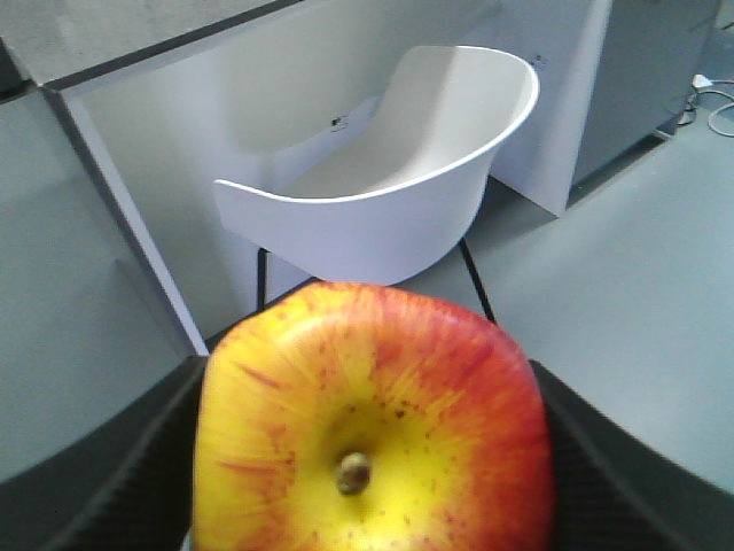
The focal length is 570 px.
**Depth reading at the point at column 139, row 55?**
Approximately 0.70 m.

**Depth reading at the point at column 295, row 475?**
Approximately 0.09 m.

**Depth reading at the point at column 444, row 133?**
Approximately 1.16 m.

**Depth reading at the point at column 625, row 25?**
Approximately 1.39 m.

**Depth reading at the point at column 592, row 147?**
Approximately 1.64 m.

